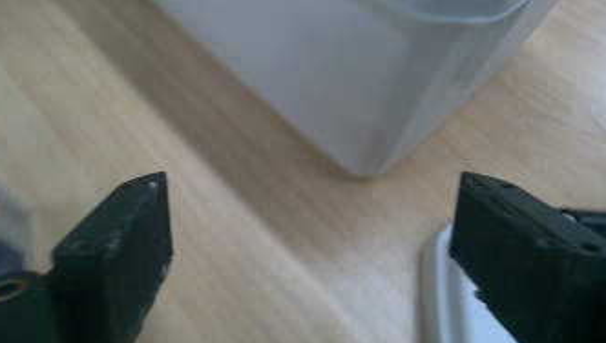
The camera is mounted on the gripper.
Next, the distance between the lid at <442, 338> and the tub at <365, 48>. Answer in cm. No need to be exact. 12 cm
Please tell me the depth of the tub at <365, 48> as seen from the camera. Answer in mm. 134 mm
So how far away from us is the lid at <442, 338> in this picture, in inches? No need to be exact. 6 in
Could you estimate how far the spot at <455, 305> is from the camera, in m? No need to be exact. 0.16 m
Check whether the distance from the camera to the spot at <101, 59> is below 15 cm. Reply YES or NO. NO
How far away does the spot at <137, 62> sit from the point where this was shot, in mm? 240 mm
